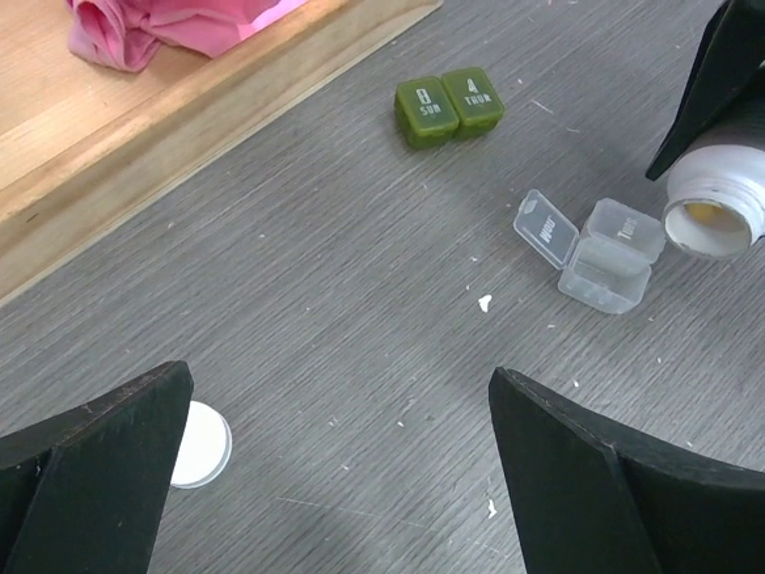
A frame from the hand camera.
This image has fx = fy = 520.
[request] What is the current distance between the fingertips and the white pill bottle? Round it.
[reply] 0.19 m
[request] What lateral offset separates the green box located at (426, 114) from the gripper's fingertips? Round it.
[reply] Right: 0.05 m
[request] Tell me how much farther the gripper must advance to line up with the green box located at (426, 114). Round it.
[reply] 0.20 m
